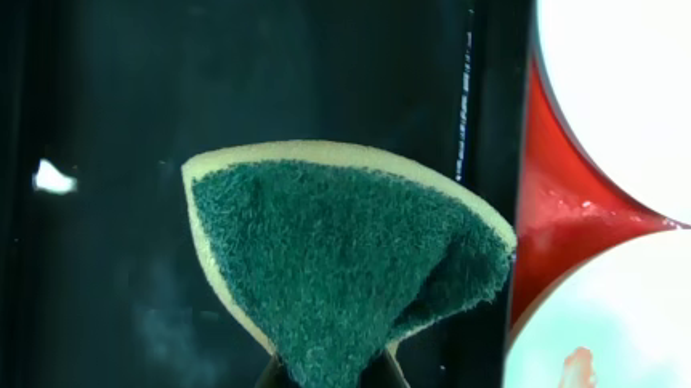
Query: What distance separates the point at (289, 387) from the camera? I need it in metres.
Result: About 0.073 m
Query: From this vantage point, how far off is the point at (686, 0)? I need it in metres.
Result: About 0.238 m
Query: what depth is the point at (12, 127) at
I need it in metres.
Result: About 0.181 m
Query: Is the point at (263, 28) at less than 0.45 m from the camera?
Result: Yes
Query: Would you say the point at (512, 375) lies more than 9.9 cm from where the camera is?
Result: Yes
